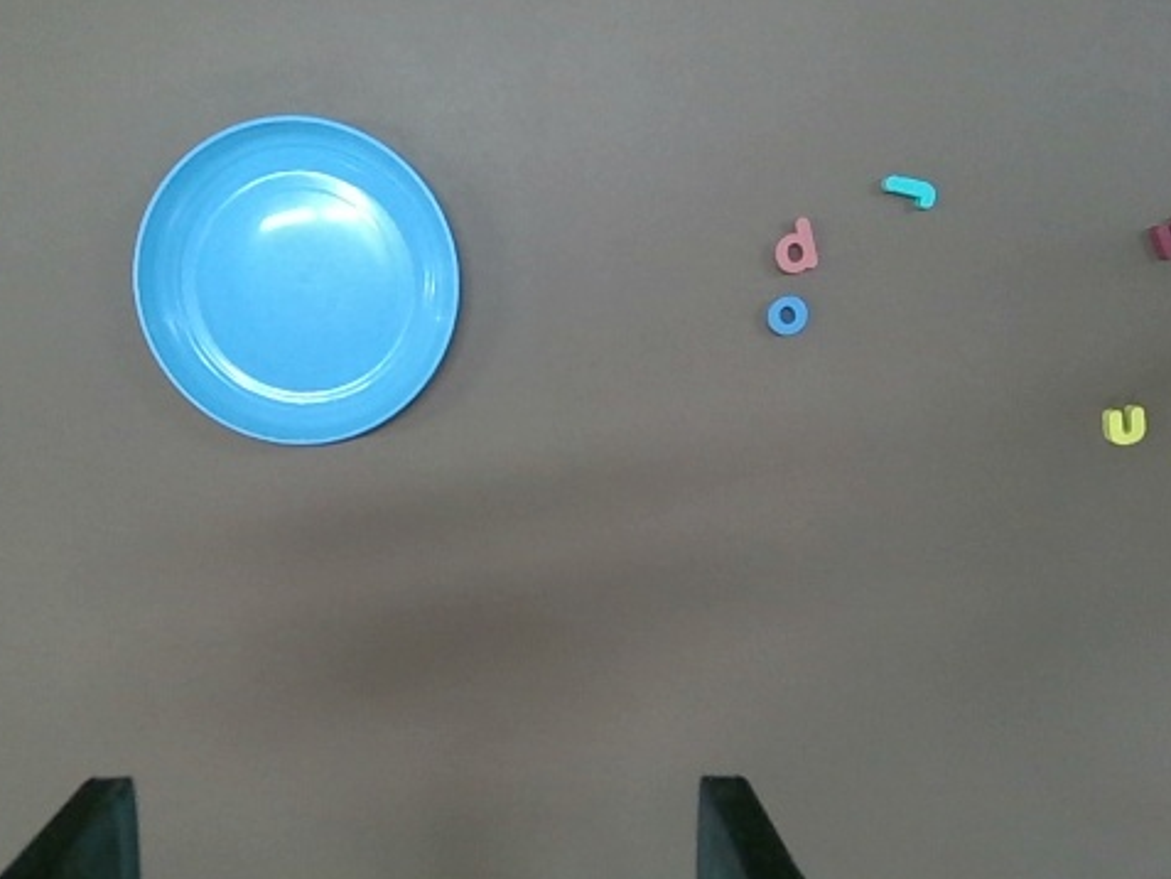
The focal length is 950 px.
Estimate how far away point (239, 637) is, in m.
0.646
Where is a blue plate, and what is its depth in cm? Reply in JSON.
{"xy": [298, 281], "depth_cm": 59.6}
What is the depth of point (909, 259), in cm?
60.0
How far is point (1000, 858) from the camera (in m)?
0.676
